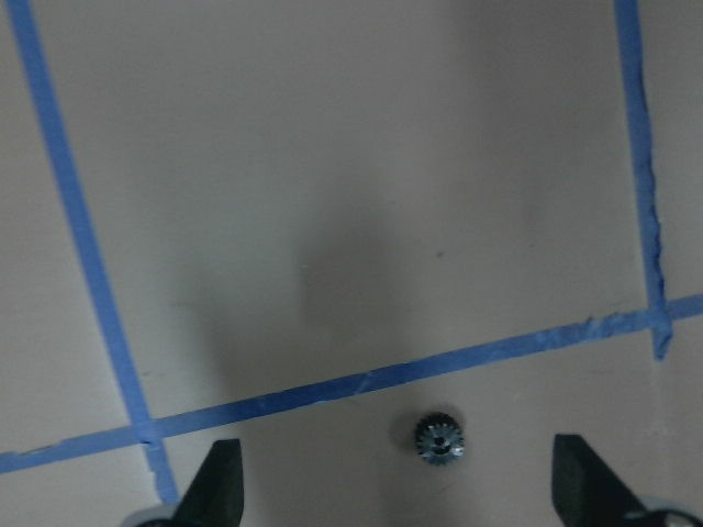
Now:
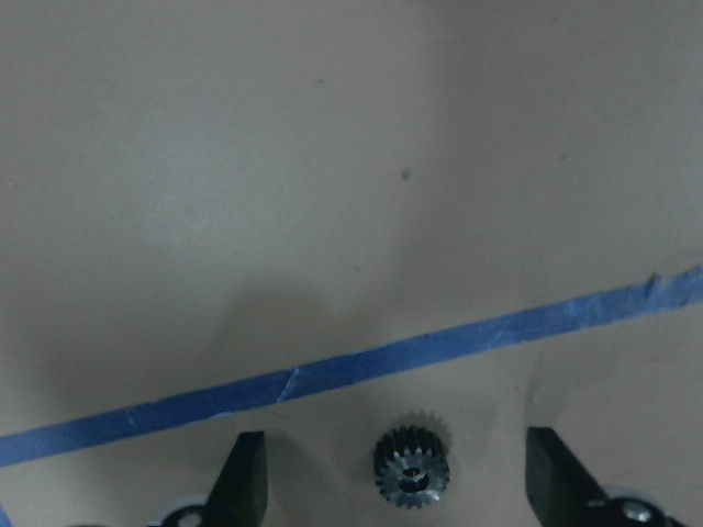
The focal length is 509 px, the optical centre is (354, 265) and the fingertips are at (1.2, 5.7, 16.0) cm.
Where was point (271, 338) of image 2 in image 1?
[354, 353]
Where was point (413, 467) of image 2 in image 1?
[441, 436]
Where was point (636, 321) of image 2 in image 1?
[580, 346]
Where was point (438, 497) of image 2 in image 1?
[457, 459]
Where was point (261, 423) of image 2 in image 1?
[344, 408]
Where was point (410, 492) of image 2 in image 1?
[439, 454]
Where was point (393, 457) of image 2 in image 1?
[429, 429]
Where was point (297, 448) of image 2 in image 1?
[366, 425]
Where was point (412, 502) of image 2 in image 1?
[440, 461]
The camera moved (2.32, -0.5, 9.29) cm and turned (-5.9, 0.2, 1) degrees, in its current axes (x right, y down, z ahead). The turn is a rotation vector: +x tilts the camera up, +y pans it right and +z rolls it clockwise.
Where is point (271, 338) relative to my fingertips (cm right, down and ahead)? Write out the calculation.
Same point in image 1: (354, 353)
Lens distortion: small
With the camera's turn undone = (354, 353) rotated by (5.9, -0.2, -1) degrees = (353, 300)
Shift in x = 353 - 271 = 82 px
Pixels from centre = 353 - 354 = -1 px
Depth = (focal length * move right - pixels from centre * move ahead) / shift = (509 * 2.32 - (-1) * 9.29) / 82 = (1180.88 - (-9.29)) / 82 = 1190.17 / 82 = 14.5 cm
Right of the camera = (x - centre x) * depth / focal length = (271 - 354) * 14.5 / 509 = -2.4 cm
Down from the camera = (y - centre y) * depth / focal length = (338 - 265) * 14.5 / 509 = 2.1 cm
Offset = (right, down, depth) - fingertips = (-2.4, 2.1, 14.5) - (1.2, 5.7, 16.0) = (-3.6, -3.6, -1.5) cm
Between the fingers? no
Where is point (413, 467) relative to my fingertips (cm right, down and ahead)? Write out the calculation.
Same point in image 1: (441, 436)
Lens distortion: small
With the camera's turn undone = (441, 436) rotated by (5.9, -0.2, -1) degrees = (439, 378)
Shift in y = 378 - 467 = -89 px
Pixels from centre = 378 - 265 = 113 px
Depth = (focal length * move down - pixels from centre * move ahead) / shift = (509 * (-0.5) - 113 * 9.29) / (-89) = (-254.5 - 1049.77) / (-89) = -1304.27 / (-89) = 14.7 cm
Right of the camera = (x - centre x) * depth / focal length = (413 - 354) * 14.7 / 509 = 1.7 cm
Down from the camera = (y - centre y) * depth / focal length = (467 - 265) * 14.7 / 509 = 5.8 cm
Offset = (right, down, depth) - fingertips = (1.7, 5.8, 14.7) - (1.2, 5.7, 16.0) = (0.5, 0.1, -1.3) cm
Between the fingers? yes
